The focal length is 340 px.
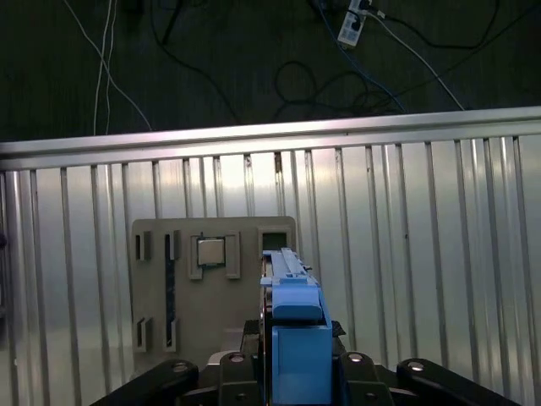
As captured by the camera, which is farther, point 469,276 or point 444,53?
point 444,53

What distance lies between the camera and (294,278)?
0.138 metres

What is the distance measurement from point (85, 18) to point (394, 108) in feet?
4.082

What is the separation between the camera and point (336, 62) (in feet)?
4.250

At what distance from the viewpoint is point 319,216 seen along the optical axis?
1.440 ft

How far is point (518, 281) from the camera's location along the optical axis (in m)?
0.441

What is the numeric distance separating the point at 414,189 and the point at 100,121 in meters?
1.223

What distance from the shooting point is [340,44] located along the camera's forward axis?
1296 millimetres

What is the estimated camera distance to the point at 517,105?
131.0 cm

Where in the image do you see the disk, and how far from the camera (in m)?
(295, 339), 0.115 m

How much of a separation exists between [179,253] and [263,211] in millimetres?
119

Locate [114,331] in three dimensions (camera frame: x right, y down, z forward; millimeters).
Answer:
(-199, 161, 430)

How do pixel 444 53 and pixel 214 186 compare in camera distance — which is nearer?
pixel 214 186

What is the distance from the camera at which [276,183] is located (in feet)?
1.448

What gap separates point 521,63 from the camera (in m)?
1.316

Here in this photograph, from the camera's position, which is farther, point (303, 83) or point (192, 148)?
point (303, 83)

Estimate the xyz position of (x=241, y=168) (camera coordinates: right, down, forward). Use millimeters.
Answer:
(-35, -50, 439)

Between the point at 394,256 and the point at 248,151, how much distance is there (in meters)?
0.236

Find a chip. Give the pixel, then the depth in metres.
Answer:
(212,250), 0.417 metres
